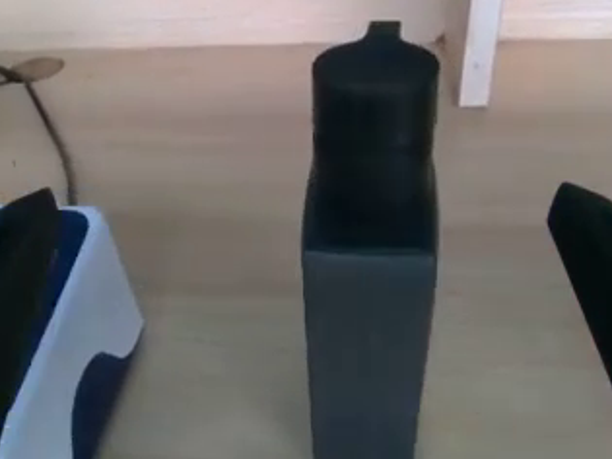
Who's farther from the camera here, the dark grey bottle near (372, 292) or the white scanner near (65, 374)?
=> The white scanner
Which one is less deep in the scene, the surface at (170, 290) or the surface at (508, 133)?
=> The surface at (170, 290)
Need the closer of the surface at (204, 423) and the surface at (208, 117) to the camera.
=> The surface at (204, 423)
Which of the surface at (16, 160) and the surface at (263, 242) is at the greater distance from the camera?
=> The surface at (16, 160)
